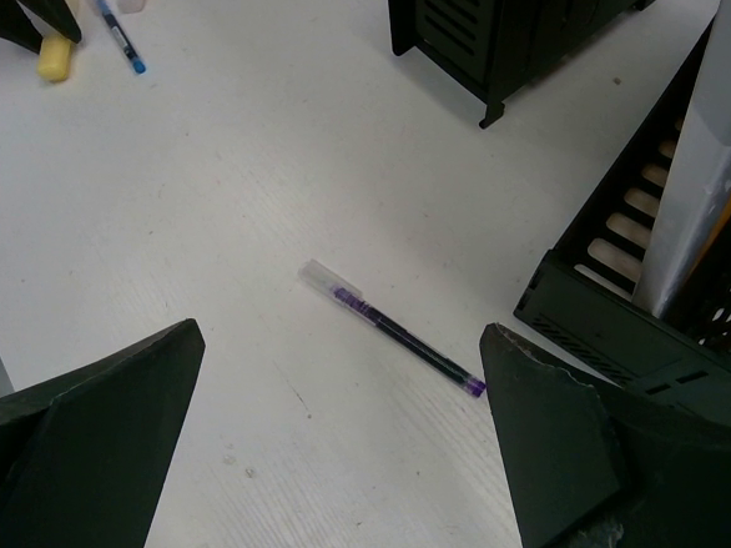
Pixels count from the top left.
Length of the straight line joining the purple pen @ (398,330) and the point at (445,421)? Report lengths in cm.
=> About 6.2 centimeters.
Length of the straight line joining the point at (599,318) and the point at (19,264)? Report lengths in cm.
=> About 40.1 centimeters.
Length of the straight line joining the point at (235,441) and the point at (322,204)? Report lengths in cm.
=> About 17.1 centimeters.
Length of the straight line joining the point at (492,201) and the point at (515,484)? Report lengths in cm.
=> About 24.9 centimeters.
what is distance of the purple pen @ (398,330) to the camera
Report lengths in cm.
=> About 31.1 centimeters.
What distance separates the point at (322,204) from the camera? Report lengths in cm.
=> About 35.6 centimeters.
